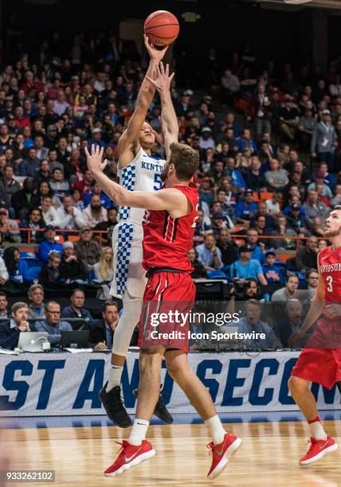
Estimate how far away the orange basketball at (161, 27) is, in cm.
756.2
